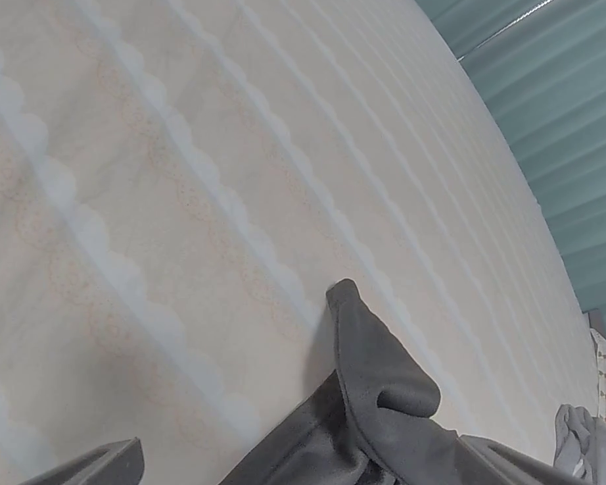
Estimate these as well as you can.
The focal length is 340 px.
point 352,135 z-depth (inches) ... 12.4
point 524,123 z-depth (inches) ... 48.1
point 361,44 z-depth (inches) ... 17.2
